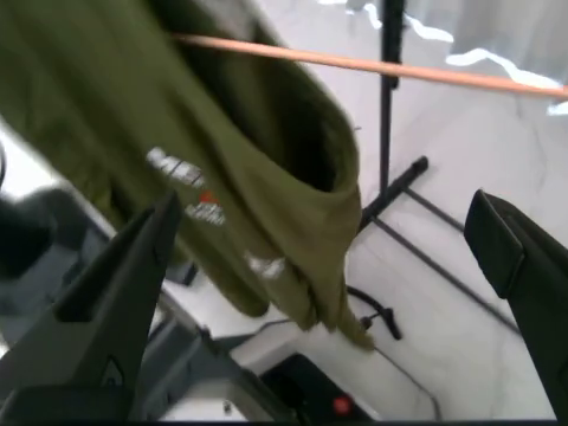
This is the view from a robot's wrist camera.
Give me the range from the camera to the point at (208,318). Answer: 109.7 cm.
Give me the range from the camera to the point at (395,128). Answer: 131.9 cm.
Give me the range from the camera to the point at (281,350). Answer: 78.0 cm.
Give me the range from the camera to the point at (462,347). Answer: 93.6 cm.
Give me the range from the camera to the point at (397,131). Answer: 131.0 cm.
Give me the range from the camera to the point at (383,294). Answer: 103.7 cm.
